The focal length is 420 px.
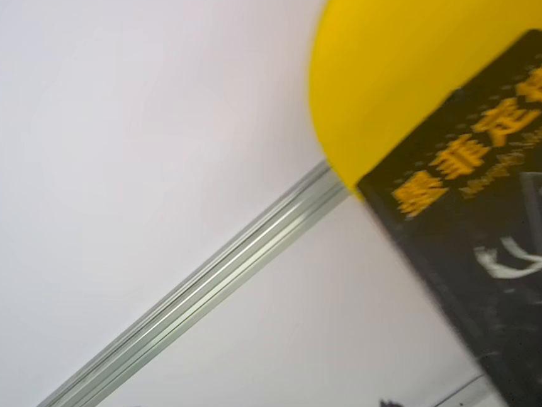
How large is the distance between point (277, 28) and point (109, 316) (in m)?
0.314

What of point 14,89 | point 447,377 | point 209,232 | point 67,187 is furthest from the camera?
point 447,377

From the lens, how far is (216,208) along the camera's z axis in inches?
16.21

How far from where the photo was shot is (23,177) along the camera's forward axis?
1.180ft

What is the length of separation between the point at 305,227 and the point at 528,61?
0.721ft

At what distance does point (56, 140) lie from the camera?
0.352 m

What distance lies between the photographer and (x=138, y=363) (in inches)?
17.73

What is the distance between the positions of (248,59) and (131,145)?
12.2 cm

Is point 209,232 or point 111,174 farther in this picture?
point 209,232

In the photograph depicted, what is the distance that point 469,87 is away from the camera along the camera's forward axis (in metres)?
0.284

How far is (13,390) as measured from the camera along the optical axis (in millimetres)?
460

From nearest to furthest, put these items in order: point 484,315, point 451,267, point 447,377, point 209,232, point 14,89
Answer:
point 484,315 → point 451,267 → point 14,89 → point 209,232 → point 447,377

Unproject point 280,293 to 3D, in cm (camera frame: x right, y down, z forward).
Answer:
(0.9, 9.2, 47.9)

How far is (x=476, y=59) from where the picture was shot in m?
0.283

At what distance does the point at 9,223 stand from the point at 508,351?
388mm

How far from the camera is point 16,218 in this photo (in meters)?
0.374

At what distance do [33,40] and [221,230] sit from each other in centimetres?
22.2

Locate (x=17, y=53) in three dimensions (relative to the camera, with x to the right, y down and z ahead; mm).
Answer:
(-195, -108, 317)

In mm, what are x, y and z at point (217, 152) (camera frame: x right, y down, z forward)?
(-50, -45, 386)

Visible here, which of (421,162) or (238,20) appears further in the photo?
(238,20)

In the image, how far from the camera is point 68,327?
0.436 meters
